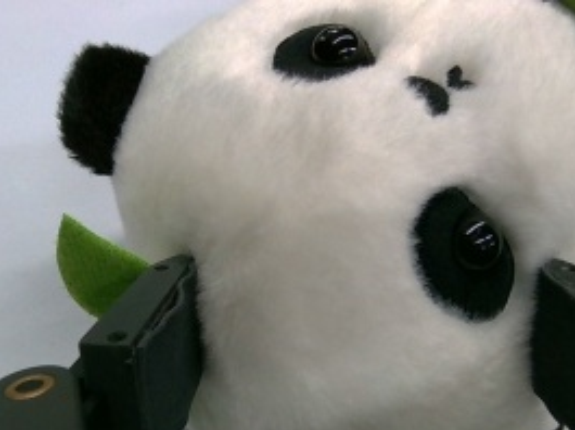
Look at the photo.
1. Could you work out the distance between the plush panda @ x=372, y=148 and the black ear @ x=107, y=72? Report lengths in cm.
6 cm
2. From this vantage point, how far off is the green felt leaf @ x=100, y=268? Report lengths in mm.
97 mm
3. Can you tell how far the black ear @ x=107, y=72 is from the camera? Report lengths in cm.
9 cm
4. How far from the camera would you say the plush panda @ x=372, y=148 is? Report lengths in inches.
3 in
